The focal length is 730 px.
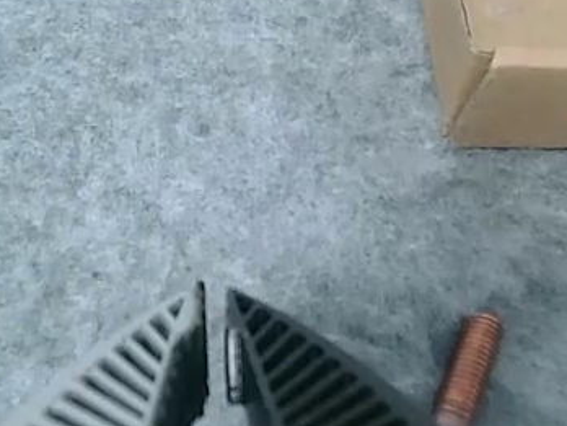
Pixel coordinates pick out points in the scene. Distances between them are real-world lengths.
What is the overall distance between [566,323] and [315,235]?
6.3 centimetres

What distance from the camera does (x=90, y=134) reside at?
0.20m

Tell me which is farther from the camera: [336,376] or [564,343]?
[564,343]

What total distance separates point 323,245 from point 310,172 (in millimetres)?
21

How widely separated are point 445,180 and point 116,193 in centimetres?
8.5

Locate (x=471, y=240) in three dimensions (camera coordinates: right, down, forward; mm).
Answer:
(47, 7, 184)

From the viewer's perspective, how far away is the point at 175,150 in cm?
19.3

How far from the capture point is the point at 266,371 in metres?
0.11

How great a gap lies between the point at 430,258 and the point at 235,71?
0.245ft

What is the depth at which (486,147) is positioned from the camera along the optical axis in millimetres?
194

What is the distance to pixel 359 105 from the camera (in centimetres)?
20.0

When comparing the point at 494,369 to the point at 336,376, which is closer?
the point at 336,376

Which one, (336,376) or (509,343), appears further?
(509,343)

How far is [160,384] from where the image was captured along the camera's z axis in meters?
0.10

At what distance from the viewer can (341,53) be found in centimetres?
20.7

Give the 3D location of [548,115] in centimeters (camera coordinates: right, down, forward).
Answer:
(6.5, -2.4, 18.0)

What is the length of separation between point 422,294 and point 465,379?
0.02 meters

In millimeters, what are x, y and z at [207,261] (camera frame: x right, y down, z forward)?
(-18, 12, 180)

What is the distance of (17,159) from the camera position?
19.1cm

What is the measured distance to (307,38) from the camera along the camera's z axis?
20.9cm
